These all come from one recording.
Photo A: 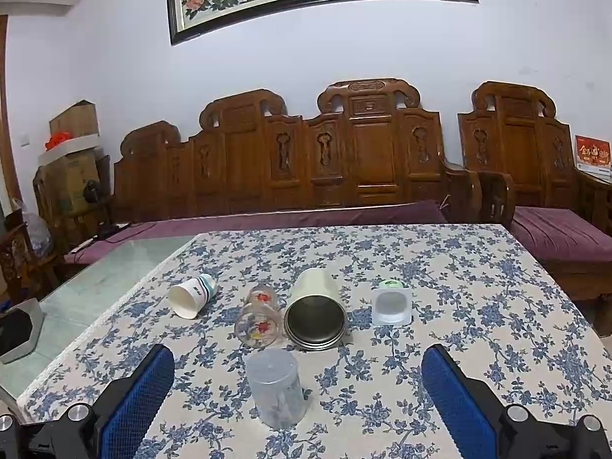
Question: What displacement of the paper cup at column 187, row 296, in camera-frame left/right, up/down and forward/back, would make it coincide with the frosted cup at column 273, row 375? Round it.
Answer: 18 centimeters right, 5 centimeters down and 24 centimeters back

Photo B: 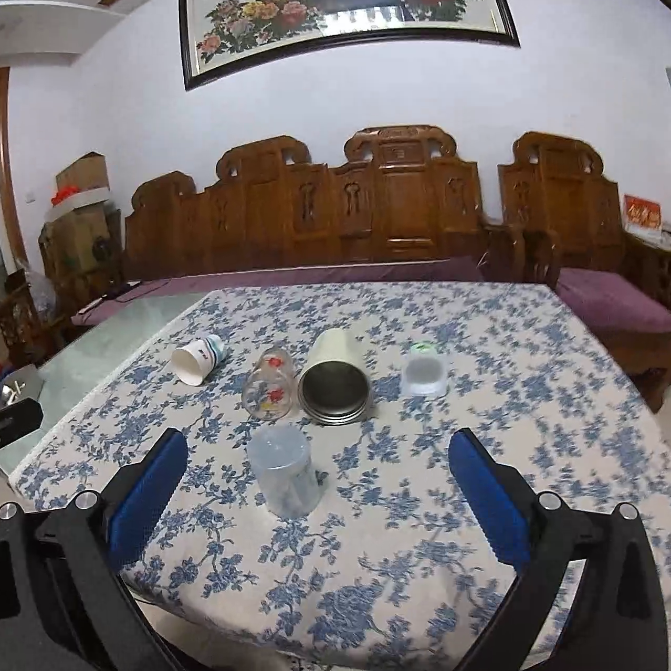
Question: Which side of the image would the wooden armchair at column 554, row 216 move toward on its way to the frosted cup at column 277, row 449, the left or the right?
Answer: Left

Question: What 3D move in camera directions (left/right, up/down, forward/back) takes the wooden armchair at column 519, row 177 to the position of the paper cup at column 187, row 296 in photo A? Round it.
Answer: 132 centimeters left, 49 centimeters down and 68 centimeters back

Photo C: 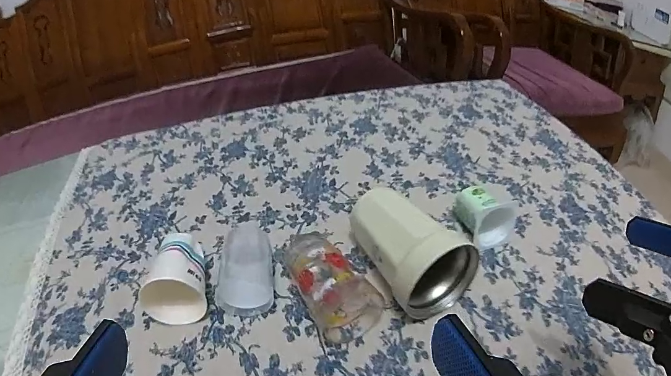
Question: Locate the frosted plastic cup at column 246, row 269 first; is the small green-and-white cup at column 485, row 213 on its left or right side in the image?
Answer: Right

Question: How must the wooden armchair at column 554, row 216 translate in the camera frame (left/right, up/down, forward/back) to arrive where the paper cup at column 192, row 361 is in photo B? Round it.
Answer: 129 centimeters left, 61 centimeters down and 62 centimeters back

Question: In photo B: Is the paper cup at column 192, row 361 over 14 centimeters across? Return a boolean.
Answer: False

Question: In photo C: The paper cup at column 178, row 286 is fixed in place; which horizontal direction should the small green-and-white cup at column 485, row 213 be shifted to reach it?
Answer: Left

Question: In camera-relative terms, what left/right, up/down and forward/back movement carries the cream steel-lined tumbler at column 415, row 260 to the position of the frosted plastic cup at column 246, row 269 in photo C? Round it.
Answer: 16 centimeters left, 2 centimeters down and 10 centimeters forward

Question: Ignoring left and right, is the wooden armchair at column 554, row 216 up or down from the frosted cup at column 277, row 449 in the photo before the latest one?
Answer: Up

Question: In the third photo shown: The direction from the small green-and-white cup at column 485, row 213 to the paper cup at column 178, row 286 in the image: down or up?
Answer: Down

